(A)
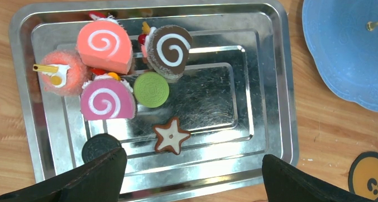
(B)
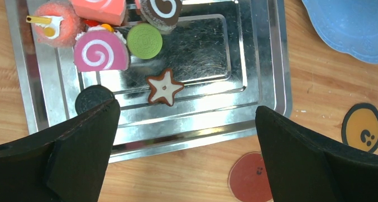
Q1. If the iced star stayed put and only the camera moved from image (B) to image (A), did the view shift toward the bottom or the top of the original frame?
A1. the top

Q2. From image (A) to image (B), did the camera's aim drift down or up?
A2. down

